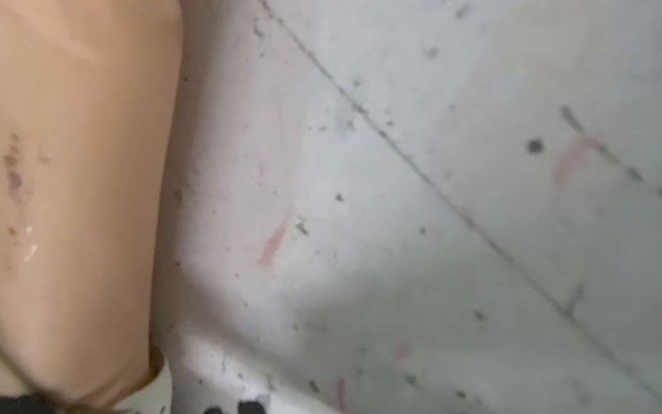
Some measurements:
### Please compute the straight-line distance between the point at column 329, row 351 and the bench at pixel column 596, row 103. [inches] Answer in JSON.
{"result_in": 2.4}

### i need the depth for the point at column 312, row 183
[inches] Answer in JSON.
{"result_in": 3.6}

### Give me the depth of the bench at pixel column 596, row 103. [inches] Answer in JSON.
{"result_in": 2.8}

### Is the point at column 395, row 55 less than 3.9 in from the camera? Answer in JSON.
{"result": true}

### Is the separation between the point at column 519, row 91 and the camera under 2 in? Answer in JSON.
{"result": false}

### Along the viewing direction, how far away is the point at column 251, row 189, in inches? Answer in JSON.
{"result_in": 3.9}

### Camera distance of the point at column 178, row 213, in inches? Answer in JSON.
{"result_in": 4.3}

### depth from camera for the point at column 400, row 100
[inches] Answer in JSON.
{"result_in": 3.2}

